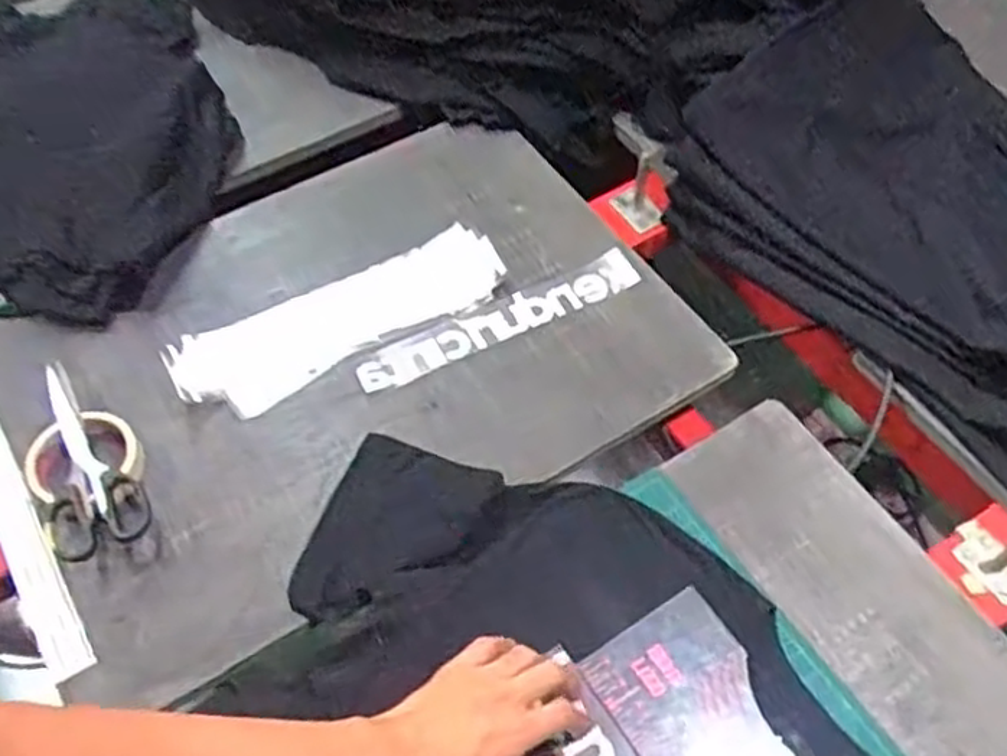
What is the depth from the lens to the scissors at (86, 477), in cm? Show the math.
Edges: (63, 369), (62, 560)
True size across the view ~ 16.7 cm
Apparent size = sqrt((63 - 62)**2 + (560 - 369)**2) = 191 px
Focal length ~ 910 px
Depth = focal length * true size / apparent size = 910 * 16.7 / 191 = 79.6 cm
